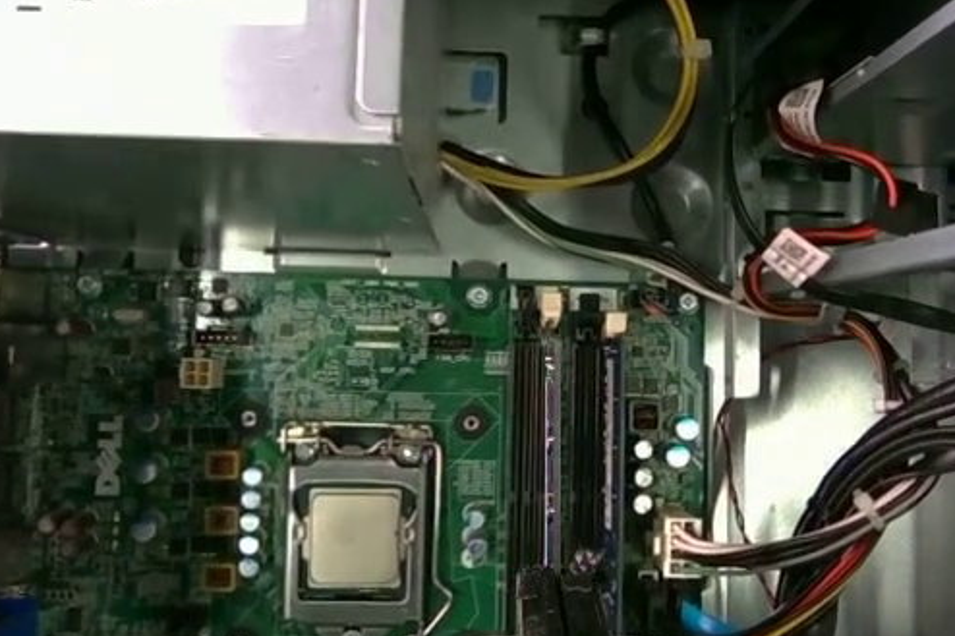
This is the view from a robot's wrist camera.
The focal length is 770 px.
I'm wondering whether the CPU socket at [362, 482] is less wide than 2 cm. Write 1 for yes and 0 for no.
0

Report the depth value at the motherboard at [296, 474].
25.3 cm

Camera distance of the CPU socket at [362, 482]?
25.5 cm

